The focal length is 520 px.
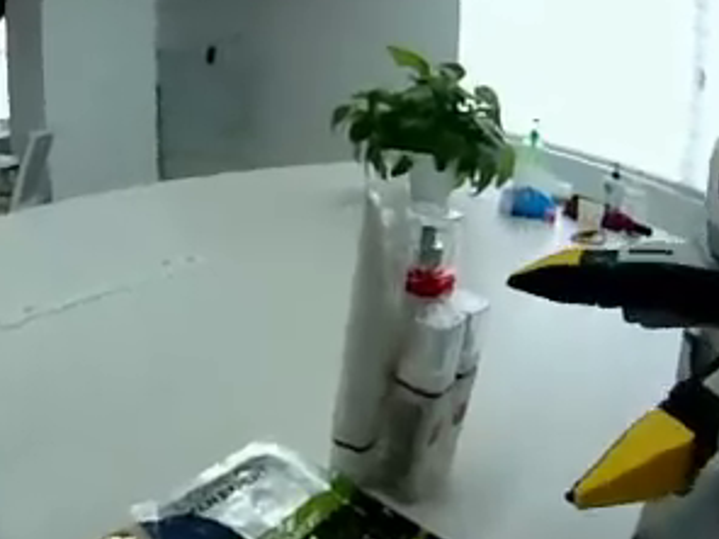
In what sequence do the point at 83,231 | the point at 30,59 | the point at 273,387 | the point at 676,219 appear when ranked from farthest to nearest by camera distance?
the point at 30,59
the point at 676,219
the point at 83,231
the point at 273,387

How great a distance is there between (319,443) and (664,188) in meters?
2.307

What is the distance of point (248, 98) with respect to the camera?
3295 mm

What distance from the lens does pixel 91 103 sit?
2651 mm

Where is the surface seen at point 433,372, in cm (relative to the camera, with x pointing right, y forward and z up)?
(4.0, 26.8, -5.3)

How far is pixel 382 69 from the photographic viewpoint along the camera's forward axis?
2.745 m

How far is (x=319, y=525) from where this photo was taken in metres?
0.264

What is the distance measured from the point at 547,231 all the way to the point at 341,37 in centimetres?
215.0

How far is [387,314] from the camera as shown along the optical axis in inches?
10.46

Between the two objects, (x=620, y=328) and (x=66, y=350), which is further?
(x=620, y=328)

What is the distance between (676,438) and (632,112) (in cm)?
242.9

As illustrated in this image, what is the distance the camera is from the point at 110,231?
2.546 ft

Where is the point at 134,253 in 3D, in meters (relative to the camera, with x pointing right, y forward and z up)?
(-0.311, 0.677, 0.031)

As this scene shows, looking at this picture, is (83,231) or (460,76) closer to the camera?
(83,231)

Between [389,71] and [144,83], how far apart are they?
4.863 feet

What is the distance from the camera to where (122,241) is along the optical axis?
732 mm

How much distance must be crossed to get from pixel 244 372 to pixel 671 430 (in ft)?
1.107

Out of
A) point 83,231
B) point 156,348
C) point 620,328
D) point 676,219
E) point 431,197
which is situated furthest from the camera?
point 676,219

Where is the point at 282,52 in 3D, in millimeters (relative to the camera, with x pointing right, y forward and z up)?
(-412, 3065, 1402)

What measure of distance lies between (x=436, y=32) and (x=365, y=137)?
5.729 feet

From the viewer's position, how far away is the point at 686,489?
0.503 feet

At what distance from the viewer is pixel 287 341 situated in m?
0.480

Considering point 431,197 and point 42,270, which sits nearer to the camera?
point 42,270
